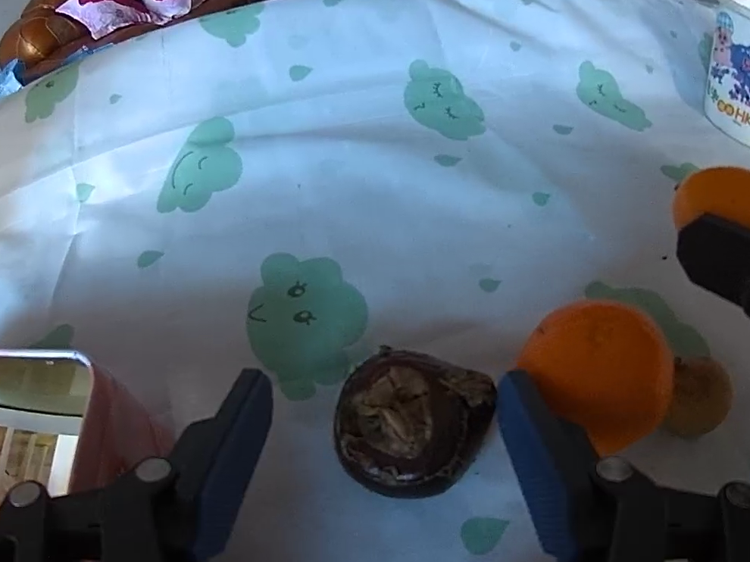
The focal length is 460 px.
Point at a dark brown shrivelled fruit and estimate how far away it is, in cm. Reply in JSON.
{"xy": [410, 440], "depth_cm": 10.8}
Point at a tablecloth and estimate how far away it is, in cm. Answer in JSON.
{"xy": [396, 167], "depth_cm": 22.4}
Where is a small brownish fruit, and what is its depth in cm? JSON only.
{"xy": [695, 407], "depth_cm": 11.3}
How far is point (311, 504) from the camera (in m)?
0.119
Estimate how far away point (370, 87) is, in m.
0.268
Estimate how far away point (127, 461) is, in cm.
10.1
